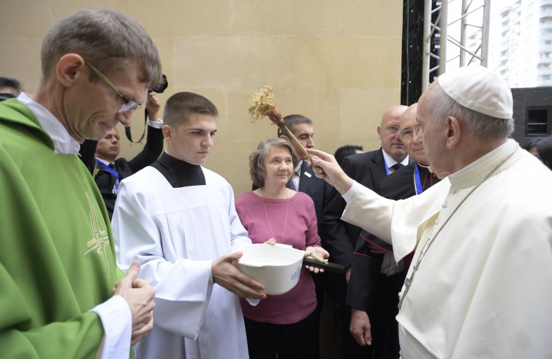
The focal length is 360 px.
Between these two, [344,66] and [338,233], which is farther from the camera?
[344,66]

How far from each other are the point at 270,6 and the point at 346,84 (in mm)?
1416

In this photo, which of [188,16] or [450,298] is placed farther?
[188,16]

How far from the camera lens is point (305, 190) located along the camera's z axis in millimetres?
3588

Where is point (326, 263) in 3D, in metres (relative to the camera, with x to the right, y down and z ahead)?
(0.32, 0.53, 2.25)

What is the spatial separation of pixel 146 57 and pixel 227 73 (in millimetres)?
3665

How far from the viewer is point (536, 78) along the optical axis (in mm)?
13117

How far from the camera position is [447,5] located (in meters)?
4.85

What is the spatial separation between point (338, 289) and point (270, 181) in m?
1.14

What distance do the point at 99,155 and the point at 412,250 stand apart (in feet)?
10.5

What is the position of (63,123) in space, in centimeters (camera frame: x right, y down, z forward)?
(-73, -19, 122)

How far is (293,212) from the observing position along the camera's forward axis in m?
3.06

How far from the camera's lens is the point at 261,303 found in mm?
2729

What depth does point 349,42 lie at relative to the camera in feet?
15.4

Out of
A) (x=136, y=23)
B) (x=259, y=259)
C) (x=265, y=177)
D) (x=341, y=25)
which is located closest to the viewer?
(x=136, y=23)

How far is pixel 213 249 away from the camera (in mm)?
2316

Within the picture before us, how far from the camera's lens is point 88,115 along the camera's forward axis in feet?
3.95

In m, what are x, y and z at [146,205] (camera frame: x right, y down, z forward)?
(-0.78, 0.16, 2.14)

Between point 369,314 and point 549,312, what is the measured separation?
1.76 meters

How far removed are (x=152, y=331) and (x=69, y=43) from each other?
1.68m

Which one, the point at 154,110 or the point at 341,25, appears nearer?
the point at 154,110

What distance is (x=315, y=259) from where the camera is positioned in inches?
91.8

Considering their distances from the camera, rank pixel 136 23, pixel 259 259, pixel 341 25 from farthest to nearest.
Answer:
pixel 341 25, pixel 259 259, pixel 136 23
